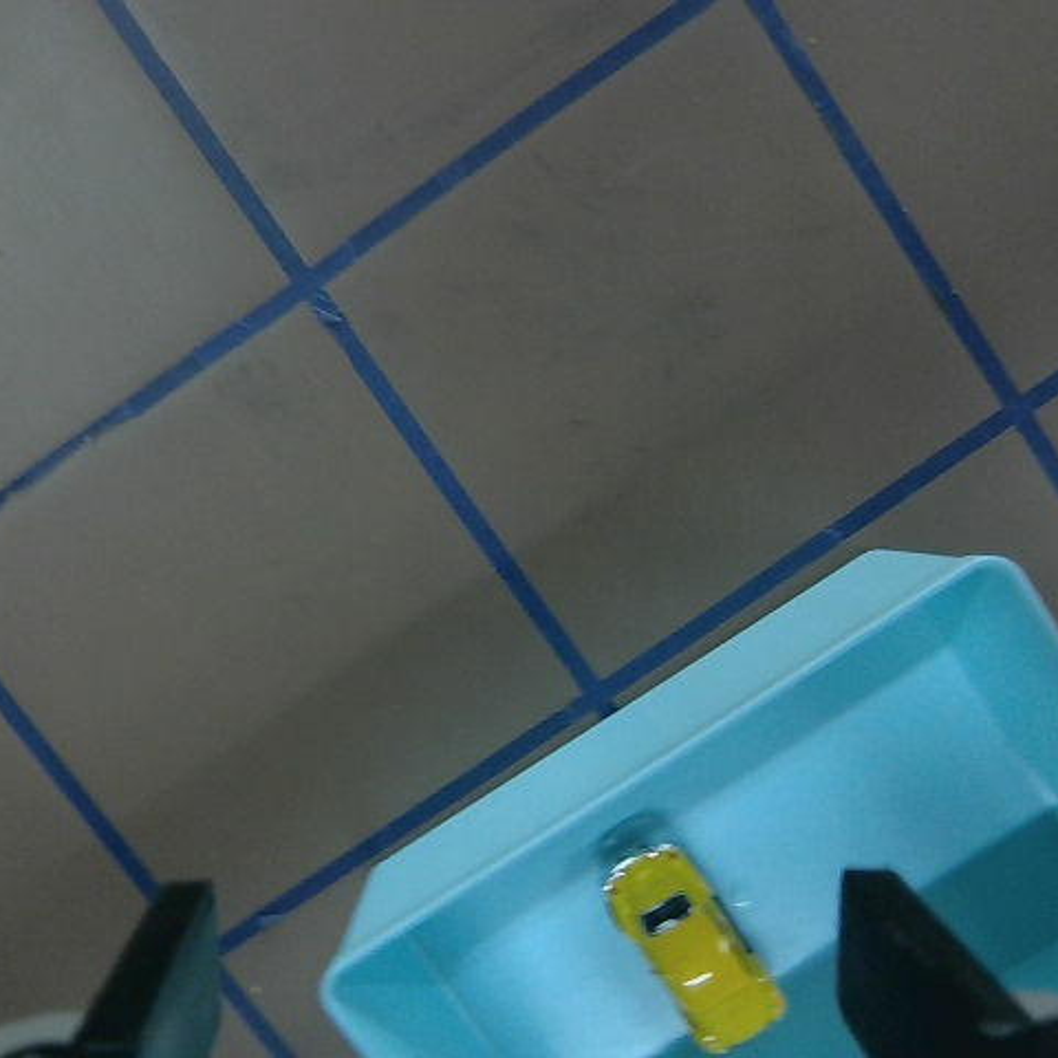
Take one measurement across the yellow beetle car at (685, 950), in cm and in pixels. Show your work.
Real size ≈ 4.2 cm
Endpoints: (654, 971), (730, 921)
Size in pixels = √((730 - 654)² + (971 - 921)²) = 91 px
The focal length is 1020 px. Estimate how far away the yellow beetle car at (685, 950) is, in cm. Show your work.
Distance from the camera = focal length × real size / size in pixels = 1020 × 4.2 / 91 = 47.1 cm
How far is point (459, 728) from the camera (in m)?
0.50
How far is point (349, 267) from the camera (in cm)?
47.5
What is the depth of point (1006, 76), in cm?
46.0
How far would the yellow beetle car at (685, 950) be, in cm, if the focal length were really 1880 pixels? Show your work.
Distance from the camera = focal length × real size / size in pixels = 1880 × 4.2 / 91 = 86.8 cm
